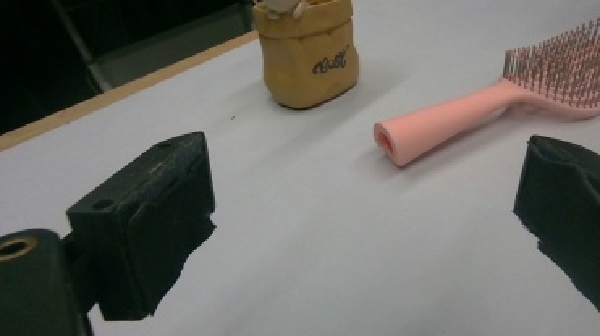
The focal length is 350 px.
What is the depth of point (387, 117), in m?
0.267
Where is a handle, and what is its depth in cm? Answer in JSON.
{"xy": [411, 133], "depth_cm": 20.5}
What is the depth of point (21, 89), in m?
1.279
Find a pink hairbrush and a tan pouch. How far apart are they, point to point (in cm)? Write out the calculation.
Pink hairbrush: at (589, 70), depth ≈ 24.3 cm
Tan pouch: at (311, 70), depth ≈ 27.0 cm
Gap in the image plane ≈ 19.7 cm
Depth gap = 27.0 - 24.3 = 2.7 cm
Distance = √(gap in the image plane² + depth gap²) = √(19.7² + 2.7²) = 19.9 cm
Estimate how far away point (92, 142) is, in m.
0.299
